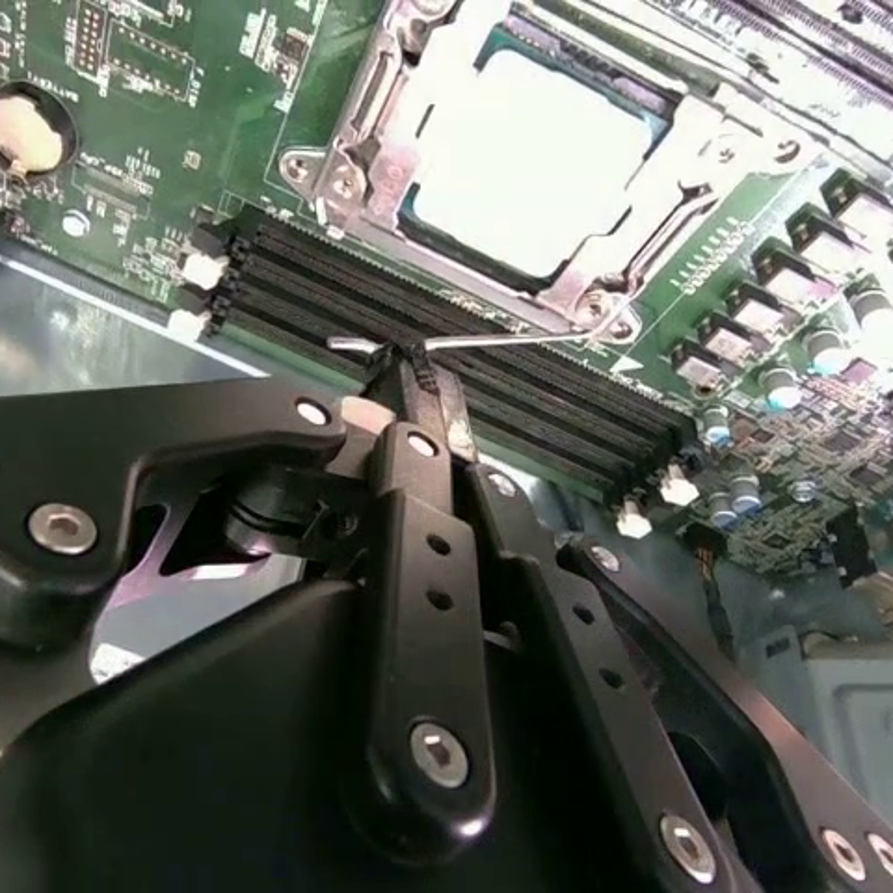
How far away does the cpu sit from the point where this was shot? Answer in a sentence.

Looking through the camera, the cpu is about 161 millimeters away.

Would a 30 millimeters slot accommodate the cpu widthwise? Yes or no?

no

